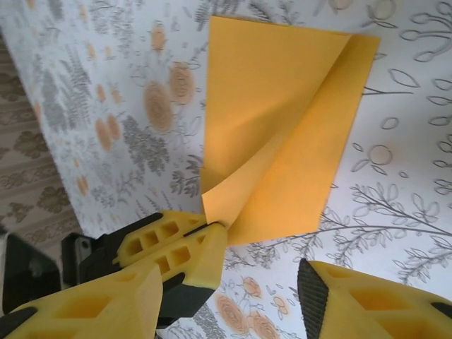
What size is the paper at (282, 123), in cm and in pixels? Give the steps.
Actual size ≈ 12.2 cm
Edge pixels: (267, 238), (295, 27)
Size in the image = sqrt((295 - 267)^2 + (238 - 27)^2) = 213 px
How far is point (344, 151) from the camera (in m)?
0.126
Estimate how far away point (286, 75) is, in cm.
13.3
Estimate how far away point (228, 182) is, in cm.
14.8
